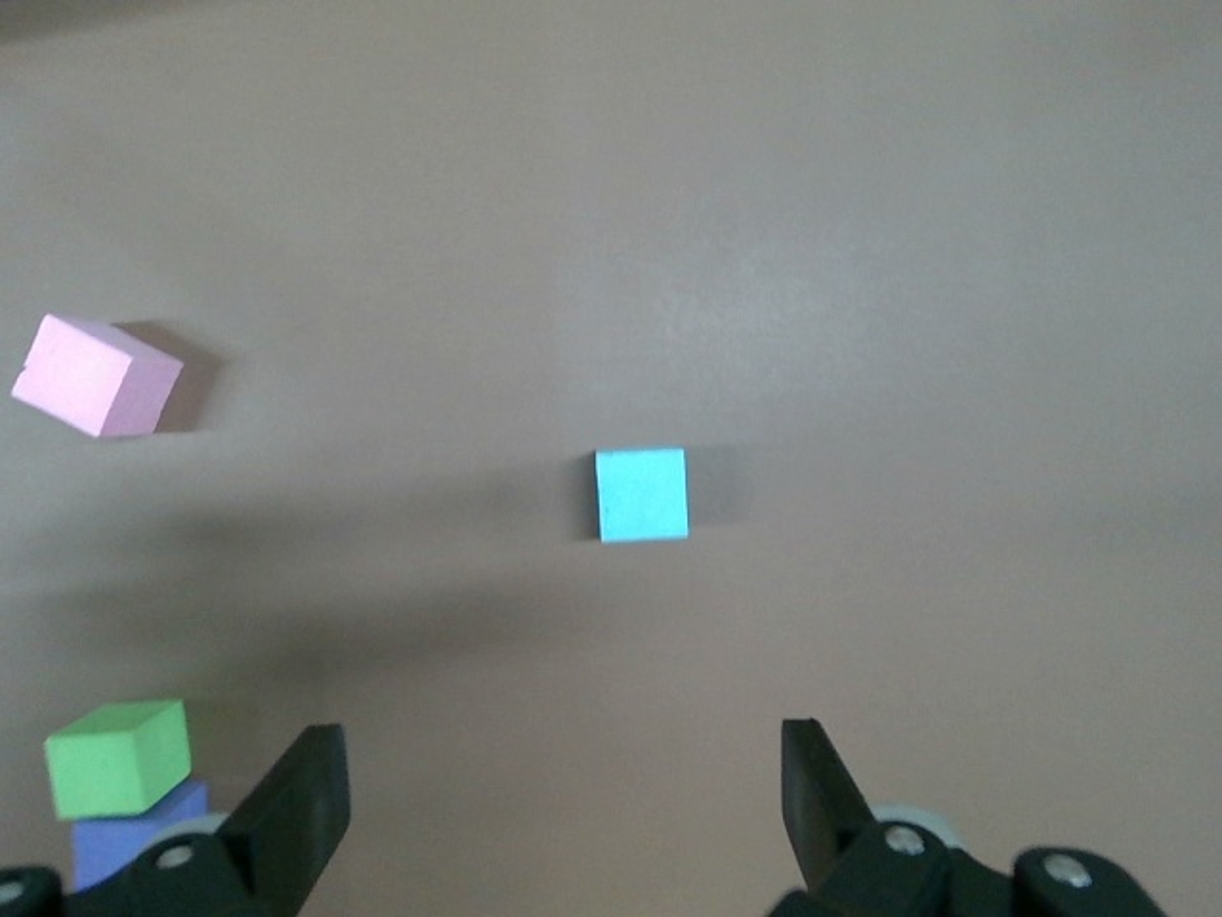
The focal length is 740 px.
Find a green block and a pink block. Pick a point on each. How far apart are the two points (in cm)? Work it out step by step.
Green block: at (111, 763), depth: about 50.4 cm
Pink block: at (96, 377), depth: about 48.7 cm
Difference across the image: about 26.4 cm
Depth difference = 50.4 - 48.7 = 1.7 cm
Straight-line distance = sqrt(difference across the image^2 + depth difference^2) = sqrt(26.4^2 + 1.7^2) = 26.5 cm
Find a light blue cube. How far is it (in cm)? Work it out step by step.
Position in the image: (642, 482)
Opposite edges: (597, 497), (687, 492)
Size in pixels = sqrt((687 - 597)^2 + (497 - 492)^2) = 90 px
Physical size: about 6.0 cm
Distance from the camera = focal length * physical size / size in pixels = 740 * 6.0 / 90 = 49.3 cm
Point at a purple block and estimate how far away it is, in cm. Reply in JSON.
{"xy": [107, 845], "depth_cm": 50.9}
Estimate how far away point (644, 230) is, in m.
0.54
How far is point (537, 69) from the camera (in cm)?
53.1
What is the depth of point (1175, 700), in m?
0.56
